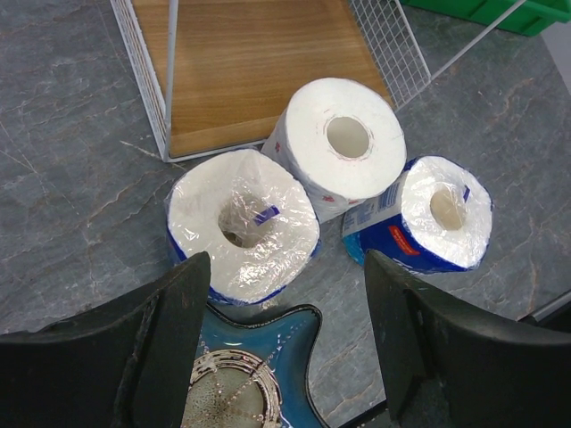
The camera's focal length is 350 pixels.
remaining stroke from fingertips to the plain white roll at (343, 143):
154 millimeters
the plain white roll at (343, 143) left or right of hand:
right
